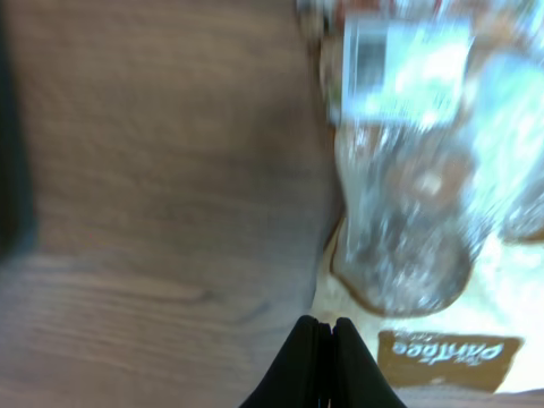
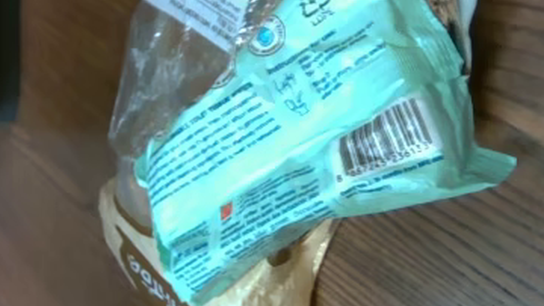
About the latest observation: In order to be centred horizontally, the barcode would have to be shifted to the left.
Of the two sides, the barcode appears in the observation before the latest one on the right.
